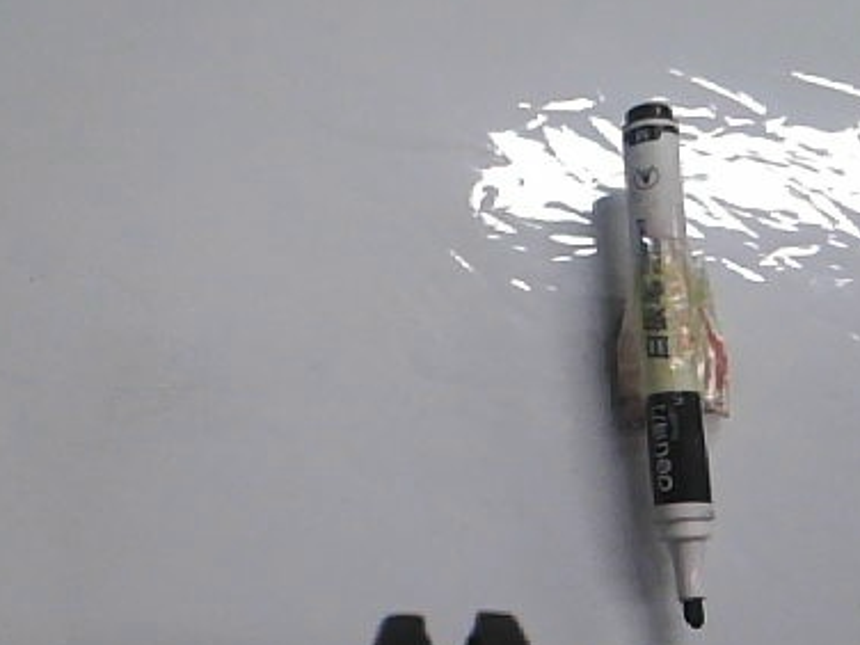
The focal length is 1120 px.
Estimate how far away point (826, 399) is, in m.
0.310
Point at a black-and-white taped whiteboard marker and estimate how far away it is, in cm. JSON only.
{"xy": [650, 133], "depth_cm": 30.1}
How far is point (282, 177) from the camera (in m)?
0.317
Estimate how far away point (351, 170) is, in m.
0.319
